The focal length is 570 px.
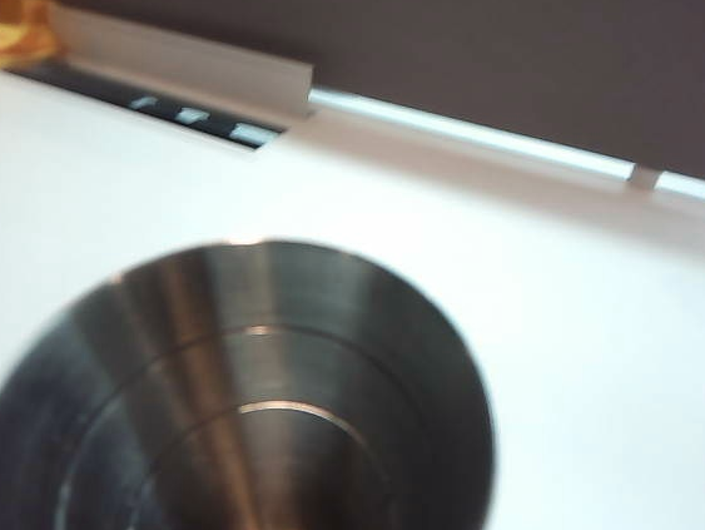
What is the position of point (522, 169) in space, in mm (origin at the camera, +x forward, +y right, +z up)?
(524, 157, 88)

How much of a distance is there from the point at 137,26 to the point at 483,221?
44.4 cm

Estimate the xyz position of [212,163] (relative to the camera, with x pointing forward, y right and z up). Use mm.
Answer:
(490, -121, 88)

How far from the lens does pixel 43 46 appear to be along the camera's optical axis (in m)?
0.653

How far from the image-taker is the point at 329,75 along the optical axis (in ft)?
1.901

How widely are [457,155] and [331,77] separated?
157mm

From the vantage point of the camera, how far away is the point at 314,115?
591mm

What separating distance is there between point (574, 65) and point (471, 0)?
102 millimetres

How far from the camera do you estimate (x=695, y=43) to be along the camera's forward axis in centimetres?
42.2

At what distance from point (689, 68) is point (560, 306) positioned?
22.6 cm

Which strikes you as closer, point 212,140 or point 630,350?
point 630,350

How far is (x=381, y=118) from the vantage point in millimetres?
595

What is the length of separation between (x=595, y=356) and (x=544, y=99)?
259 millimetres

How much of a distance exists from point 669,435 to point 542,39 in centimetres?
32.6

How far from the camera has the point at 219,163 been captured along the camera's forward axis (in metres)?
0.491

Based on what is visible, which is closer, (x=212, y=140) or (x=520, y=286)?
(x=520, y=286)

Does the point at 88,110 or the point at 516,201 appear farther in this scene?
the point at 88,110

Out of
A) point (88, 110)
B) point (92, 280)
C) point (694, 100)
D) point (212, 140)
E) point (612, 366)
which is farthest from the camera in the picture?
point (88, 110)

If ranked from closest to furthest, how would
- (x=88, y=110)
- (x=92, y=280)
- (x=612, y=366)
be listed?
(x=612, y=366)
(x=92, y=280)
(x=88, y=110)

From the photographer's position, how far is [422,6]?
1.638 feet

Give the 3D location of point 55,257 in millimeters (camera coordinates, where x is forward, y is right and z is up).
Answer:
(368, -191, 5)

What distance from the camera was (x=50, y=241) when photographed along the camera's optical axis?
38.2 cm

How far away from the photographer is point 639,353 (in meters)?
0.333
